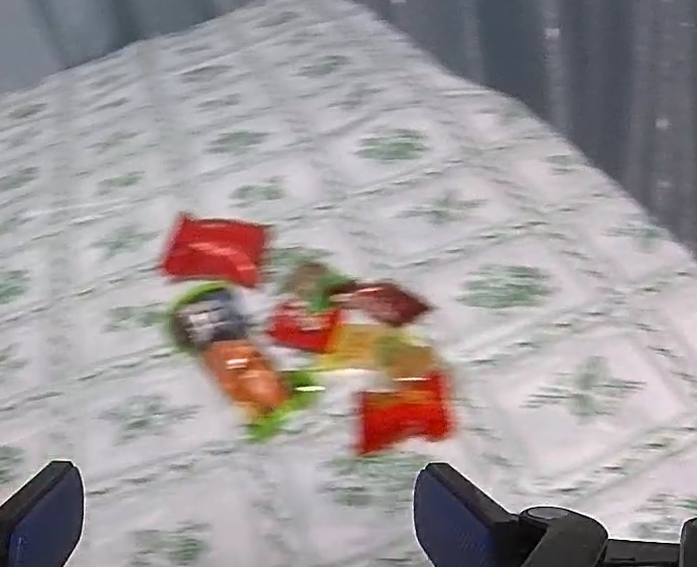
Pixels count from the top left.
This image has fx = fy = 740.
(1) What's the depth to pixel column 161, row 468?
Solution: 35.8 cm
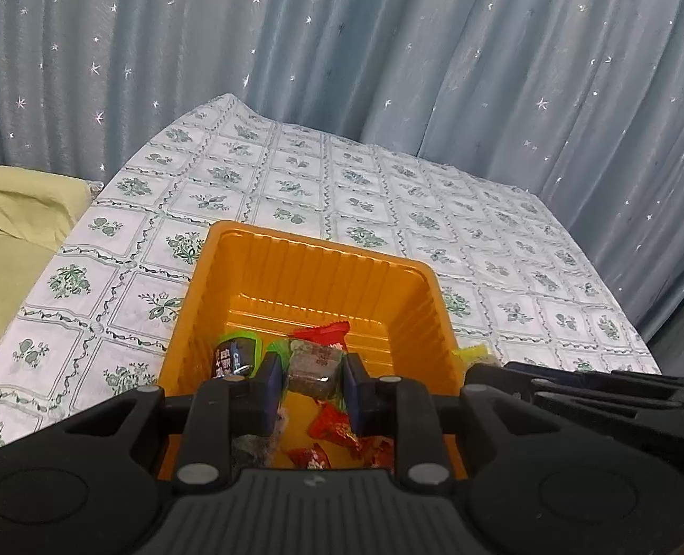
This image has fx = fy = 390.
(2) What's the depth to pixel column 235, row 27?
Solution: 65.1 cm
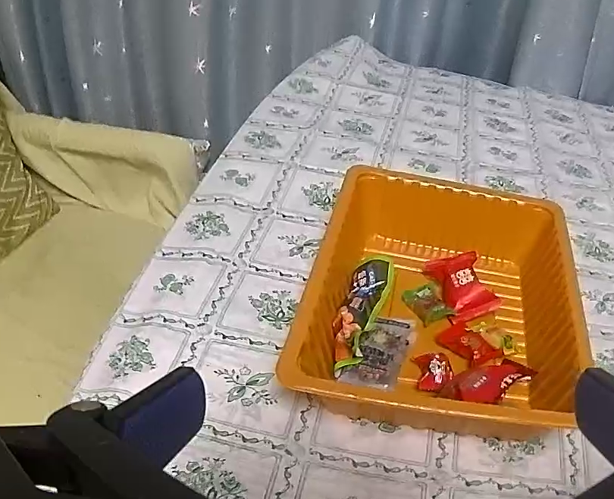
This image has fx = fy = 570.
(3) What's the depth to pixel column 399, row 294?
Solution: 51.0 cm
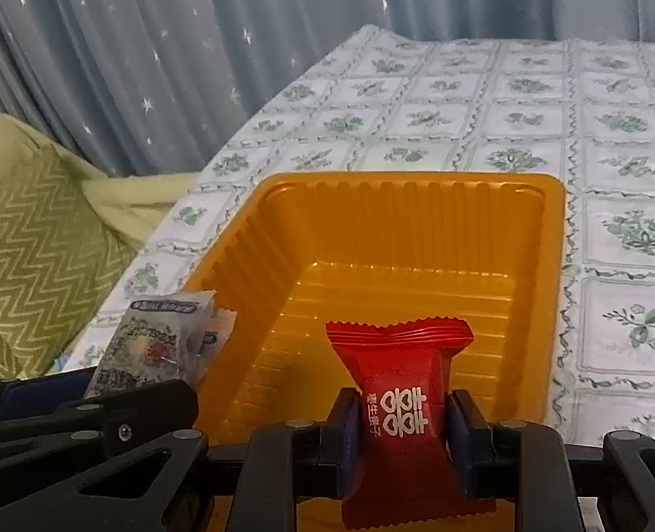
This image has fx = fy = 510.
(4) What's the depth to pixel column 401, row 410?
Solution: 12.8 cm
